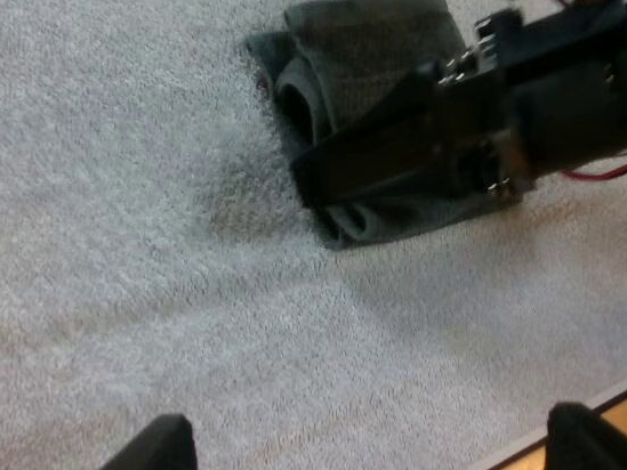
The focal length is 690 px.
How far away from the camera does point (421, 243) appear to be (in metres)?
0.421

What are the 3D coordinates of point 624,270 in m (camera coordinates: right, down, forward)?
(0.225, 0.026, 0.497)

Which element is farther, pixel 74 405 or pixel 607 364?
pixel 607 364

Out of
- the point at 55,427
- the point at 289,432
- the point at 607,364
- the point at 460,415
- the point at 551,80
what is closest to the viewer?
the point at 551,80

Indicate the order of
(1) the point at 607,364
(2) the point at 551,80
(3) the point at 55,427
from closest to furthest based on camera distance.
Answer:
(2) the point at 551,80 < (3) the point at 55,427 < (1) the point at 607,364

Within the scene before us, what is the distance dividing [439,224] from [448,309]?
2.07 inches

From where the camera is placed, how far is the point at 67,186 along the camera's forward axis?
1.099 feet

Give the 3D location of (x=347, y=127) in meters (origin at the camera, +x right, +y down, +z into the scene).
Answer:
(0.015, -0.047, 0.303)

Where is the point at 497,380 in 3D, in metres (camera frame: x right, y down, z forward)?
(0.112, 0.089, 0.419)

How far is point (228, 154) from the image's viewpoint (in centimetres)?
37.9

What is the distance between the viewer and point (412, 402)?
1.273 ft

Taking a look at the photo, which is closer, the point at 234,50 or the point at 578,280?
the point at 234,50

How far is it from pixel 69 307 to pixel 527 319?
0.278 metres

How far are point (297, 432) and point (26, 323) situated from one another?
139mm

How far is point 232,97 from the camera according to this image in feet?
1.278

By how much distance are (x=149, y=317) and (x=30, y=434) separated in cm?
7.1

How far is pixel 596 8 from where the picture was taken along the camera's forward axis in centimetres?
24.2

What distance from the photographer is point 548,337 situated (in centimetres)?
44.7

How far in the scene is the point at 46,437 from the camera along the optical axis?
0.300 m

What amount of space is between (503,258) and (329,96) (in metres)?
0.156

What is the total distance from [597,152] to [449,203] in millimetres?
169

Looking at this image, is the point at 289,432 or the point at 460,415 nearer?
the point at 289,432

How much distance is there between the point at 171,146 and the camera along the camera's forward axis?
0.365 metres
